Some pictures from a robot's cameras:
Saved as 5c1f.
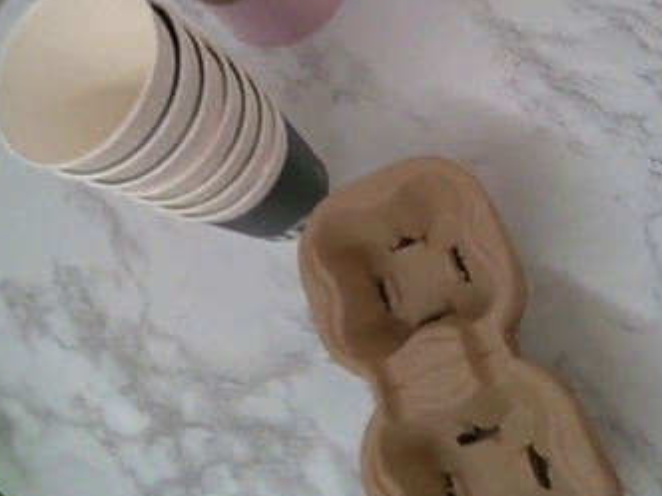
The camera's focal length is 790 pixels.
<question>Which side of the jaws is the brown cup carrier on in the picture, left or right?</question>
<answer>Right</answer>
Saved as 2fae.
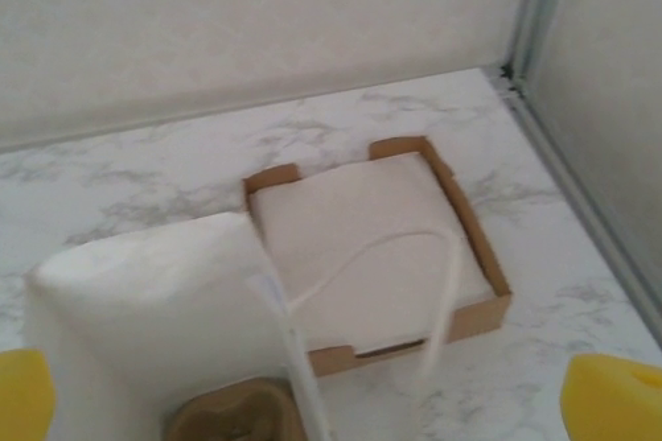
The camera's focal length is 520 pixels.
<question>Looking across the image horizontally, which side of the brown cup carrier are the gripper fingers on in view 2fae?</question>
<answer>Right</answer>
